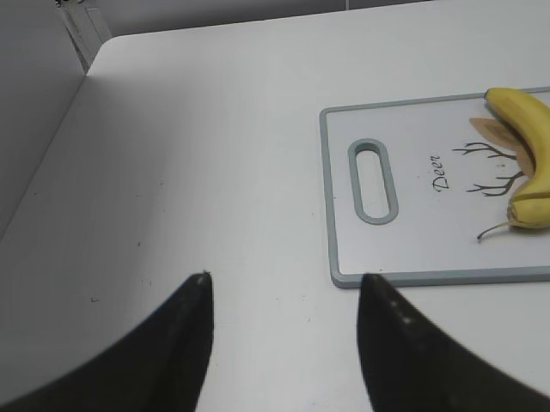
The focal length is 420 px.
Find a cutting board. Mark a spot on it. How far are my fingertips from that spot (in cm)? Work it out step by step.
Where the fingertips would meet: pixel (283, 302), depth ≈ 12.0 cm
Cutting board: pixel (411, 196), depth ≈ 39.8 cm
Forward = object depth - fingertip depth = 39.8 - 12.0 = 27.8 cm
Right of the fingertips ≈ 12.5 cm
Down from the fingertips ≈ -2.6 cm
Total distance = sqrt(forward^2 + right^2 + down^2) = sqrt(27.8^2 + 12.5^2 + (-2.6)^2) = 30.6 cm
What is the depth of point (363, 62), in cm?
55.0
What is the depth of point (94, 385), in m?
0.067
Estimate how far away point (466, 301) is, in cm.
33.5
